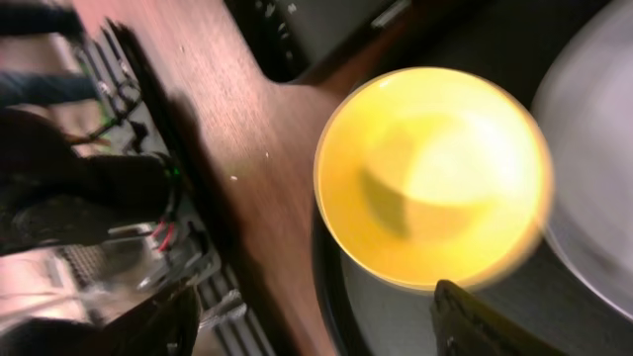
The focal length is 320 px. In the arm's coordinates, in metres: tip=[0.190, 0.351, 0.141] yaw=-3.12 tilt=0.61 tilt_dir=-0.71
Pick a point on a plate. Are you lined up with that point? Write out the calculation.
Plate: at (593, 148)
Spot straight below the gripper: (410, 221)
Error right in the picture ≈ 0.098 m
Error up in the picture ≈ 0.048 m
Picture right, in the arm's axes = (cos(yaw), sin(yaw)) = (cos(-3.12), sin(-3.12)) = (-1.000, -0.022)
Picture up, in the arm's axes = (-sin(yaw), cos(yaw)) = (0.022, -1.000)
Move = error right · picture right + error up · picture up = 0.098 · (-1.000, -0.022) + 0.048 · (0.022, -1.000) = (-0.097, -0.050) m
Target = tip + move = (0.190, 0.351) + (-0.097, -0.050) = (0.093, 0.301) m
Length of the move = √((-0.097)² + (-0.050)²) = 0.109 m
Lined up (within 0.02 m)? 0.109 ≥ 0.02, so no
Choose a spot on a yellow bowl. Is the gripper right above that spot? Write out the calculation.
Yellow bowl: at (435, 178)
Spot straight below the gripper: (410, 221)
Error right in the picture ≈ 0.016 m
Error up in the picture ≈ 0.030 m
Picture right, in the arm's axes = (cos(yaw), sin(yaw)) = (cos(-3.12), sin(-3.12)) = (-1.000, -0.022)
Picture up, in the arm's axes = (-sin(yaw), cos(yaw)) = (0.022, -1.000)
Move = error right · picture right + error up · picture up = 0.016 · (-1.000, -0.022) + 0.030 · (0.022, -1.000) = (-0.015, -0.030) m
Target = tip + move = (0.190, 0.351) + (-0.015, -0.030) = (0.175, 0.321) m
Length of the move = √((-0.015)² + (-0.030)²) = 0.034 m
Lined up (within 0.02 m)? 0.034 ≥ 0.02, so no
